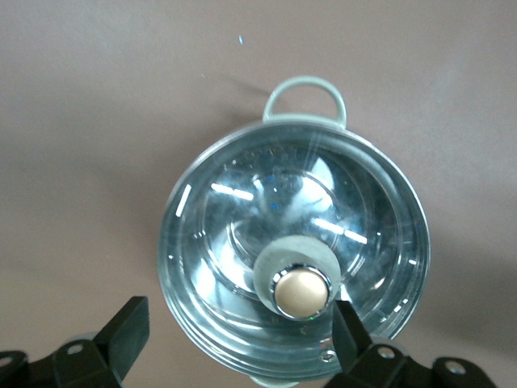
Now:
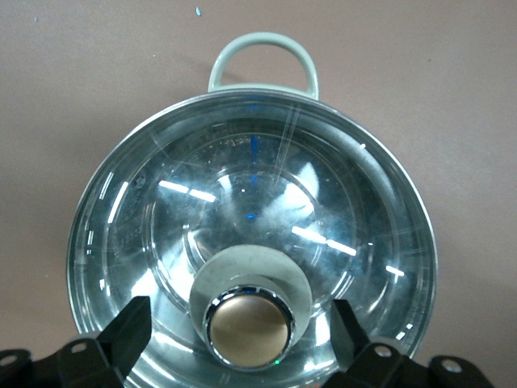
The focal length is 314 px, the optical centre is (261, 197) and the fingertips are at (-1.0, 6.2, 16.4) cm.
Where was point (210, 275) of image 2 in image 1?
[269, 256]
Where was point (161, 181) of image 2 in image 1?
[211, 184]
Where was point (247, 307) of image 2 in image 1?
[300, 278]
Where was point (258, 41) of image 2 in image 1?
[303, 84]
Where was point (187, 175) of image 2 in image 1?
[231, 179]
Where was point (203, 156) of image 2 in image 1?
[246, 162]
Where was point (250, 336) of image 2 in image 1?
[302, 297]
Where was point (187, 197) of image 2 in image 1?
[233, 195]
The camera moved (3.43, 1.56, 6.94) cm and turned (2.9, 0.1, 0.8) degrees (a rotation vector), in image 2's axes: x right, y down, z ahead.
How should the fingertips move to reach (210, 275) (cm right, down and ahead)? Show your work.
Match in image 1: (269, 256)
Lens distortion: small
With the camera's turn undone = (269, 256) rotated by (-2.9, -0.1, -0.8) degrees = (269, 273)
Shift in x = 269 - 210 = 59 px
Pixels from centre = 269 - 261 = 8 px
Depth = (focal length × move right - pixels from centre × move ahead) / shift = (314 × 3.43 - 8 × 6.94) / 59 = (1077.02 - 55.52) / 59 = 1021.5 / 59 = 17.3 cm
Right of the camera = (x - centre x) × depth / focal length = (210 - 261) × 17.3 / 314 = -2.8 cm
Down from the camera = (y - centre y) × depth / focal length = (275 - 197) × 17.3 / 314 = 4.3 cm
Offset = (right, down, depth) - fingertips = (-2.8, 4.3, 17.3) - (-1.0, 6.2, 16.4) = (-1.8, -1.9, 0.9) cm
Would closing now pinch that exact spot? no
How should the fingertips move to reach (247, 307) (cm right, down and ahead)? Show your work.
Match in image 1: (300, 278)
Lens distortion: small
With the camera's turn undone = (300, 278) rotated by (-2.9, -0.1, -0.8) degrees = (301, 295)
Shift in x = 301 - 247 = 54 px
Pixels from centre = 301 - 261 = 40 px
Depth = (focal length × move right - pixels from centre × move ahead) / shift = (314 × 3.43 - 40 × 6.94) / 54 = (1077.02 - 277.6) / 54 = 799.42 / 54 = 14.8 cm
Right of the camera = (x - centre x) × depth / focal length = (247 - 261) × 14.8 / 314 = -0.7 cm
Down from the camera = (y - centre y) × depth / focal length = (307 - 197) × 14.8 / 314 = 5.2 cm
Offset = (right, down, depth) - fingertips = (-0.7, 5.2, 14.8) - (-1.0, 6.2, 16.4) = (0.3, -1.0, -1.6) cm
Would closing now pinch that exact spot? maybe
